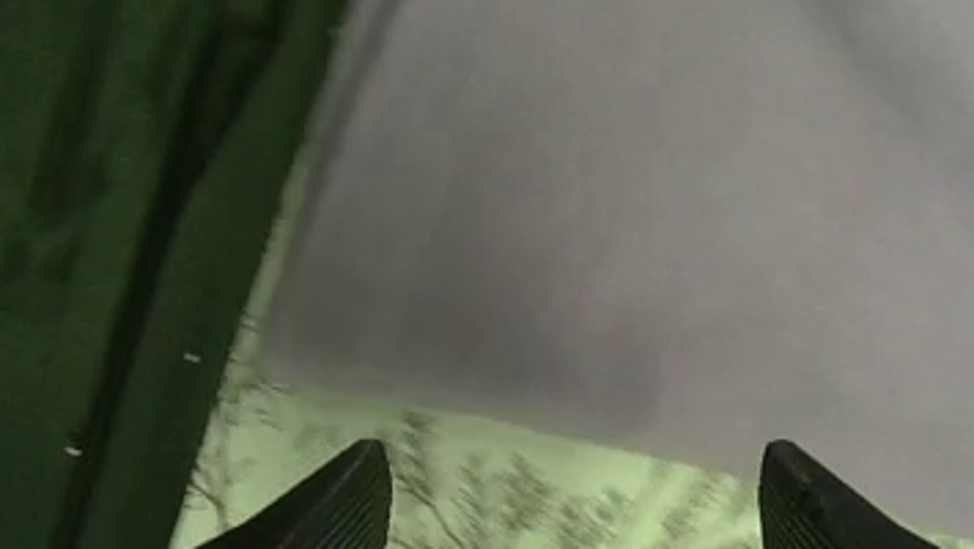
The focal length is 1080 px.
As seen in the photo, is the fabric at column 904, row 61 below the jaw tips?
No.
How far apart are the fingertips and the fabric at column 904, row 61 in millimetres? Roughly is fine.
104 mm.
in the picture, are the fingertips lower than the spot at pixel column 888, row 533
No.
